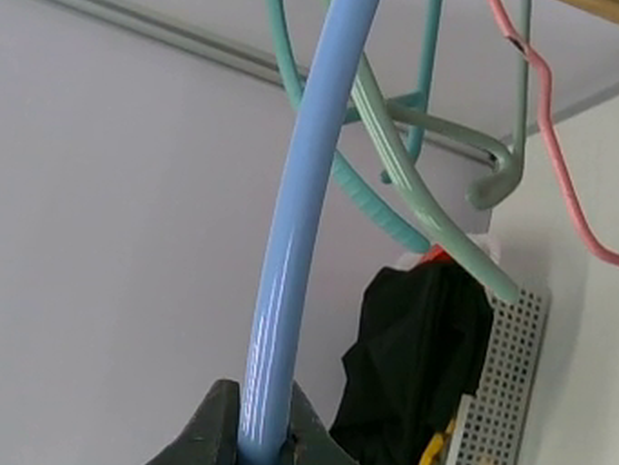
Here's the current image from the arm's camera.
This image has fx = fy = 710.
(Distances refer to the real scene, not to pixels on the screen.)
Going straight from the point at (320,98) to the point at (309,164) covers 0.9 cm.
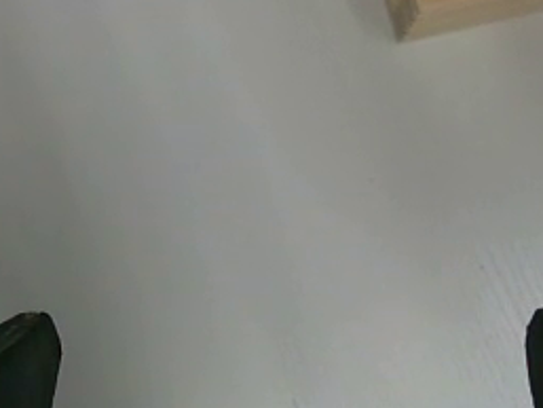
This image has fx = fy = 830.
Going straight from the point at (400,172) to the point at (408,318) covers 8.7 cm.
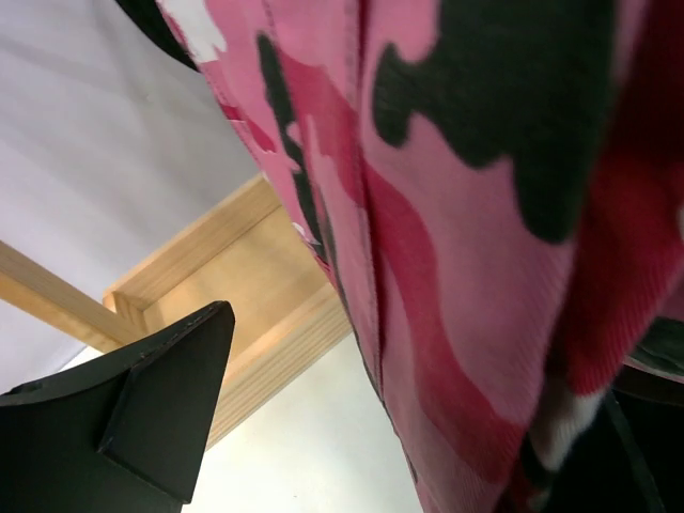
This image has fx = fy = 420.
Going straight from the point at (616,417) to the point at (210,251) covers 49.4 cm.
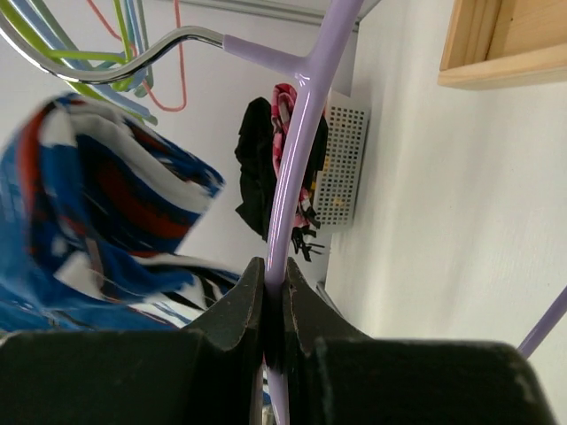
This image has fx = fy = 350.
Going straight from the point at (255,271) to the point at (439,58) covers 50.8 cm.
